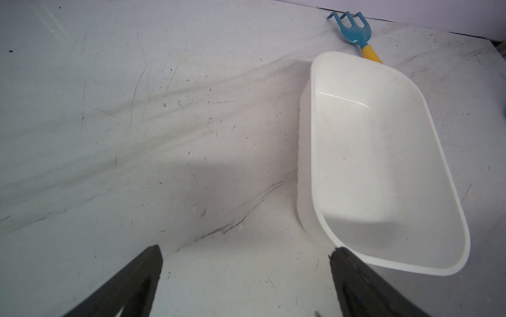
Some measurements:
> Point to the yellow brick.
no yellow brick in view
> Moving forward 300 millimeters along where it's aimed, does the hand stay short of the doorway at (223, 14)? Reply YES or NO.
no doorway visible
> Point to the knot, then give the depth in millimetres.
knot not visible
> At which pixel can you see the white storage box, and how far away, in millimetres?
(383, 164), 265 millimeters
